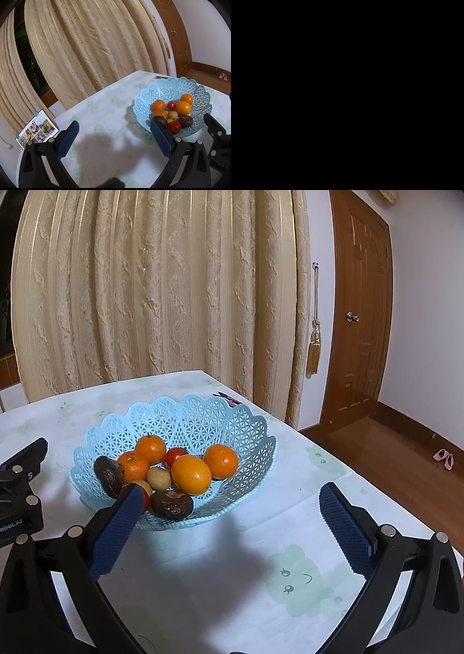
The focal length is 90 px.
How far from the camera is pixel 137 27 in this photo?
0.687 metres

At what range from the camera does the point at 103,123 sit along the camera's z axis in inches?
11.81

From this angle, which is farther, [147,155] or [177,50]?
[177,50]

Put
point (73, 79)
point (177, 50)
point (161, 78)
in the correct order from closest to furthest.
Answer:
1. point (161, 78)
2. point (73, 79)
3. point (177, 50)

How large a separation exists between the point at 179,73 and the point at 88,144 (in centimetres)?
180.6

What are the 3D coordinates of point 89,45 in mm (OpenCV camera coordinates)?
(-203, -409, 626)

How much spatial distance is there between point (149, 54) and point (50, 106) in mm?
1111

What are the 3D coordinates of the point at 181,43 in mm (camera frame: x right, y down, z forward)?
(1354, -1050, 1156)

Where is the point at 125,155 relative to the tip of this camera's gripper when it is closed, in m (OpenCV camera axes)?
(0.026, 0.106, 0.042)

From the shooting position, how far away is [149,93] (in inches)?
10.76

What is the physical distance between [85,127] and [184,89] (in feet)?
1.251

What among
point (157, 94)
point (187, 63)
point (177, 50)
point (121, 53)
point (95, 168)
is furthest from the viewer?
point (187, 63)

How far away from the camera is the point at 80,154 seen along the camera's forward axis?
0.709ft

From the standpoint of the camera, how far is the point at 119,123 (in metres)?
0.270

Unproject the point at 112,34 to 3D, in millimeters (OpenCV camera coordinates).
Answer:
(-16, -539, 661)

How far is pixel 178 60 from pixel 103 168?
71.21 inches

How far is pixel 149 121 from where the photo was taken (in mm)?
206

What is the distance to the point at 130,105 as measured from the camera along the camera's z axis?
32.3 centimetres

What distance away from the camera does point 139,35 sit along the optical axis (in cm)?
66.5

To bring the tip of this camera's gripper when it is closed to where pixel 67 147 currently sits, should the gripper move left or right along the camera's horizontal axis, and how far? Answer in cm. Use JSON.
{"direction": "left", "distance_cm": 4.8}

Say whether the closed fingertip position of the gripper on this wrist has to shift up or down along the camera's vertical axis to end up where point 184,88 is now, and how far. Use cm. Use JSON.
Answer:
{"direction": "up", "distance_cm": 5.8}

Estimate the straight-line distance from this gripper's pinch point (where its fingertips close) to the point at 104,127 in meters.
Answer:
0.171

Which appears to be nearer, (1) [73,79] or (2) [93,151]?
(2) [93,151]

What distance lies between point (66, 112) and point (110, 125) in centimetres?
30.9

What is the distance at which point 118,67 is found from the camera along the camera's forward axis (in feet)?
2.609

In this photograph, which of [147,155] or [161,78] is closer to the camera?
[147,155]

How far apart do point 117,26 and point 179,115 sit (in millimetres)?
782
